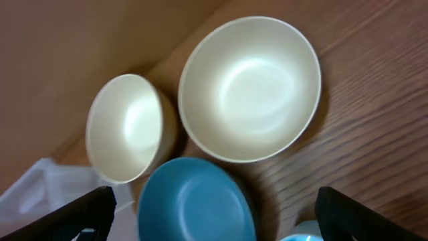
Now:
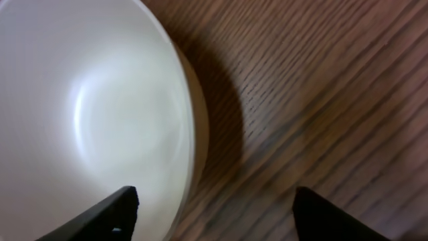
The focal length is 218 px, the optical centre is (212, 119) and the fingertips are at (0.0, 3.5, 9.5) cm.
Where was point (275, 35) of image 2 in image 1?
[362, 70]
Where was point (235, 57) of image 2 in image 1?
[334, 76]
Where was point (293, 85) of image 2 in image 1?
[364, 99]
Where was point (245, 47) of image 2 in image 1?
[341, 72]
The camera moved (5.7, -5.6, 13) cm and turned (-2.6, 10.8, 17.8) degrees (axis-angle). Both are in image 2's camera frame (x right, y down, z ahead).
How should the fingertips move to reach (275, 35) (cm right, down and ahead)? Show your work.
In image 1: (362, 70)
Lens distortion: small, but there's too little parallax to triangulate reliably
Depth by eye ~ 13.8 cm
Right of the camera = (x - centre x) * depth / focal length = (275 - 212) * 13.8 / 218 = 4.0 cm
Down from the camera = (y - centre y) * depth / focal length = (35 - 119) * 13.8 / 218 = -5.3 cm
From the fingertips = (right, down, depth) - fingertips = (4.0, -5.3, 13.8) - (0.0, 3.5, 9.5) = (4.0, -8.8, 4.3) cm
Between the fingers? no
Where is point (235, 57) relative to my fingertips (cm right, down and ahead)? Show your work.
In image 1: (334, 76)
Lens distortion: small
Corrected for the turn = (334, 76) rotated by (2.6, -10.8, -17.8) degrees = (268, 42)
Disparity in x = 268 - 235 = 33 px
Pixels from centre = 268 - 212 = 56 px
Depth = (focal length * move right - pixels from centre * move ahead) / disparity = (218 * 5.7 - 56 * 13) / 33 = (1242.6 - 728) / 33 = 514.6 / 33 = 15.6 cm
Right of the camera = (x - centre x) * depth / focal length = (235 - 212) * 15.6 / 218 = 1.6 cm
Down from the camera = (y - centre y) * depth / focal length = (57 - 119) * 15.6 / 218 = -4.4 cm
From the fingertips = (right, down, depth) - fingertips = (1.6, -4.4, 15.6) - (0.0, 3.5, 9.5) = (1.6, -7.9, 6.1) cm
Between the fingers? no
